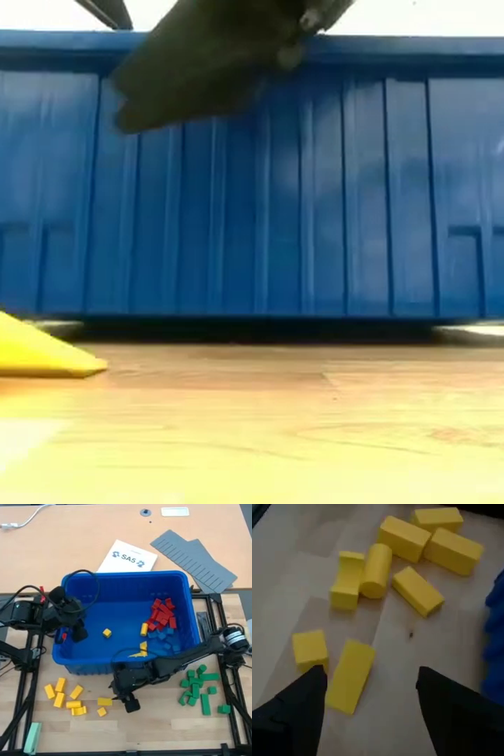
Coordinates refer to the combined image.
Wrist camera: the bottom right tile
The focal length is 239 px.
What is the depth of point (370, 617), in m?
0.272
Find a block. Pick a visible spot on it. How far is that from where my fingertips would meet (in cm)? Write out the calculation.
Where the fingertips would meet: at (370, 676), depth ≈ 10.9 cm
Block: at (349, 675), depth ≈ 22.1 cm
Ahead = object depth - fingertip depth = 22.1 - 10.9 = 11.2 cm
Right of the fingertips ≈ -0.9 cm
Down from the fingertips ≈ 1.8 cm
Distance = √(ahead² + right² + down²) = √(11.2² + (-0.9)² + 1.8²) = 11.4 cm
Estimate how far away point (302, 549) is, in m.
0.314
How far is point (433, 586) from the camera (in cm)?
29.8
